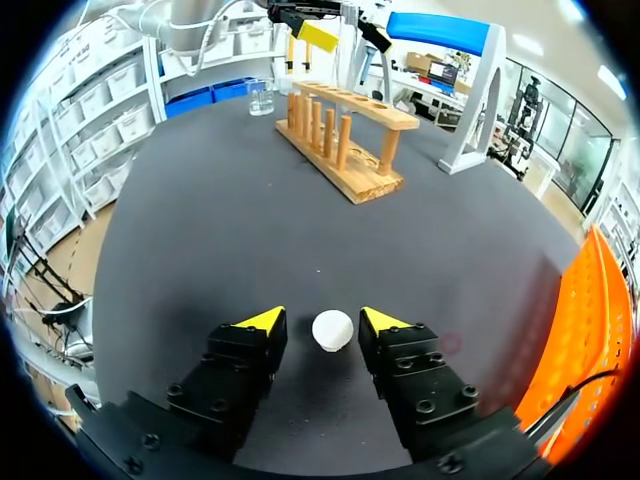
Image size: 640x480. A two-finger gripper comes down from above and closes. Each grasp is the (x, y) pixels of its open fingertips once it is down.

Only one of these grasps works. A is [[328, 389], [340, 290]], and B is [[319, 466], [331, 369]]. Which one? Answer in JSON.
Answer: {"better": "A", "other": "misses"}

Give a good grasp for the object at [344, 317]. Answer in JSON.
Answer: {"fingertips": [[297, 326], [365, 344]]}

